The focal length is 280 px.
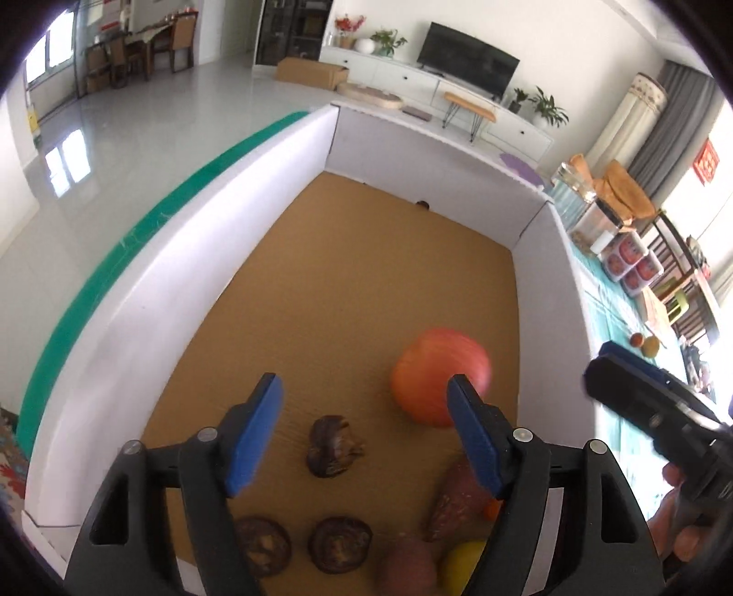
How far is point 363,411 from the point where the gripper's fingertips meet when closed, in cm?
8.1

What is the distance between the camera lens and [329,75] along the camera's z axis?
1.869 metres

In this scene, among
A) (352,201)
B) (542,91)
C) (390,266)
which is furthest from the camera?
(542,91)

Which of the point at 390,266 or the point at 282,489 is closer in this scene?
the point at 282,489

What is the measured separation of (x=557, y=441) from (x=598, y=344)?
0.904ft

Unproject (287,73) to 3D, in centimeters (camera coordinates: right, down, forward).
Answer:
(-70.0, -212.7, 190.5)

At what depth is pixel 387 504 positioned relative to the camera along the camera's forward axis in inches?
6.40

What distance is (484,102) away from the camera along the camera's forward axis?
6.177 feet

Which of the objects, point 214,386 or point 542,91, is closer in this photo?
point 214,386

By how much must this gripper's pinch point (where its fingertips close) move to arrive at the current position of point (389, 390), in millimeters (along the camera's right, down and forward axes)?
(21, 33, 81)

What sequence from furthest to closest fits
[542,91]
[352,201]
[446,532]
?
[542,91] → [352,201] → [446,532]

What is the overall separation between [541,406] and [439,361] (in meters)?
0.122

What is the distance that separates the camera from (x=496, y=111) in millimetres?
1903

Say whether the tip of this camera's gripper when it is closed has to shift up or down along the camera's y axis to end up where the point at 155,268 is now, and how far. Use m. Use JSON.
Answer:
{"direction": "up", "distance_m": 0.054}

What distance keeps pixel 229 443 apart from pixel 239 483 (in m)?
0.012

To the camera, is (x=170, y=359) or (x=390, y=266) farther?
(x=390, y=266)

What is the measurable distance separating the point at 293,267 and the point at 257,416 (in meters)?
0.183

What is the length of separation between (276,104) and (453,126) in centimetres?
155.2

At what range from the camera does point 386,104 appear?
1.957 metres

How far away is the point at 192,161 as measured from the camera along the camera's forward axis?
1.202m

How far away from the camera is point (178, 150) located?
48.34 inches

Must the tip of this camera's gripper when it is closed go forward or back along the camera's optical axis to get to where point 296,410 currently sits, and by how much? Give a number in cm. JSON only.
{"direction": "forward", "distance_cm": 5.5}

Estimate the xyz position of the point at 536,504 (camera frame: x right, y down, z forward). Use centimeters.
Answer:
(4.1, 4.7, 4.4)

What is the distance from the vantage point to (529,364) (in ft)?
0.777

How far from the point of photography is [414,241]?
30.9 cm

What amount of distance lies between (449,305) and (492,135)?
8.691ft

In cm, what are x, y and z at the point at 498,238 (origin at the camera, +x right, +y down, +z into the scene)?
(18.6, -8.9, 35.1)
